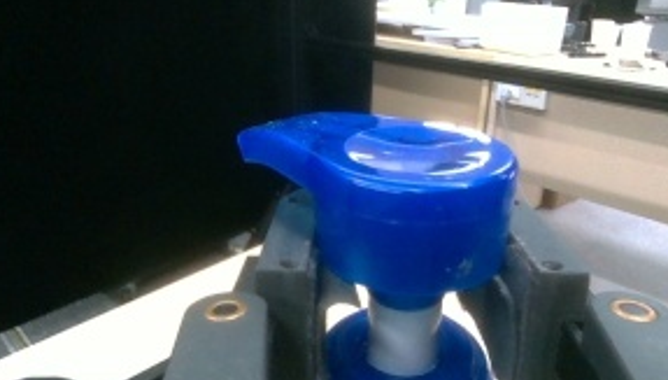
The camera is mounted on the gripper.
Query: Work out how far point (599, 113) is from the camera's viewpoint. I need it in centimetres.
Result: 142.1 centimetres
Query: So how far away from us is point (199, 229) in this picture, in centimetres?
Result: 153.6 centimetres
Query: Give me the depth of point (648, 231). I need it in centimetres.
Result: 198.5 centimetres
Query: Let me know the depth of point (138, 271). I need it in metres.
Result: 1.439 metres
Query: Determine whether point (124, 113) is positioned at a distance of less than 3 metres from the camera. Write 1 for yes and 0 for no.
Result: 1
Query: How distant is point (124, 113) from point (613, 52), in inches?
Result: 57.3 inches
